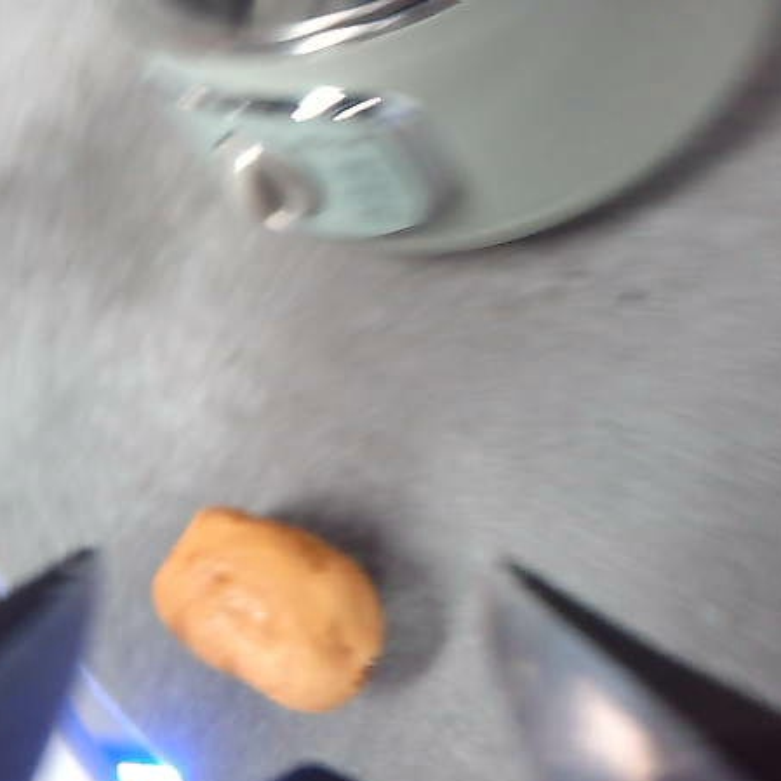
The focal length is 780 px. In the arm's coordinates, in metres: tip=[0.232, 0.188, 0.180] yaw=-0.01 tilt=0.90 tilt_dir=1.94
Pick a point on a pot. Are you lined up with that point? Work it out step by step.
Pot: pixel (500, 124)
Where the gripper would land, going straight down: (501, 679)
Gap right in the image ≈ 0.034 m
Gap up in the image ≈ 0.152 m
Image right, in the arm's axes = (cos(yaw), sin(yaw)) = (cos(-0.01), sin(-0.01)) = (1.000, -0.010)
Image up, in the arm's axes = (-sin(yaw), cos(yaw)) = (0.010, 1.000)
Move = gap right × image right + gap up × image up = 0.034 × (1.000, -0.010) + 0.152 × (0.010, 1.000) = (0.036, 0.152) m
New position = tip + move = (0.232, 0.188) + (0.036, 0.152) = (0.268, 0.340) m
Length of the move = √(0.036² + 0.152²) = 0.156 m
Lined up (within 0.02 m)? 0.156 ≥ 0.02, so no
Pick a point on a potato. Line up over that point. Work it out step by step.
Potato: pixel (270, 607)
Where the gripper would land, going straight down: (501, 679)
Gap right in the image ≈ -0.066 m
Gap up in the image ≈ 0.020 m
Image right, in the arm's axes = (cos(yaw), sin(yaw)) = (cos(-0.01), sin(-0.01)) = (1.000, -0.010)
Image up, in the arm's axes = (-sin(yaw), cos(yaw)) = (0.010, 1.000)
Move = gap right × image right + gap up × image up = -0.066 × (1.000, -0.010) + 0.020 × (0.010, 1.000) = (-0.066, 0.021) m
New position = tip + move = (0.232, 0.188) + (-0.066, 0.021) = (0.166, 0.209) m
Length of the move = √((-0.066)² + 0.021²) = 0.069 m
Lined up before the move (within 0.02 m)? 0.069 ≥ 0.02, so no
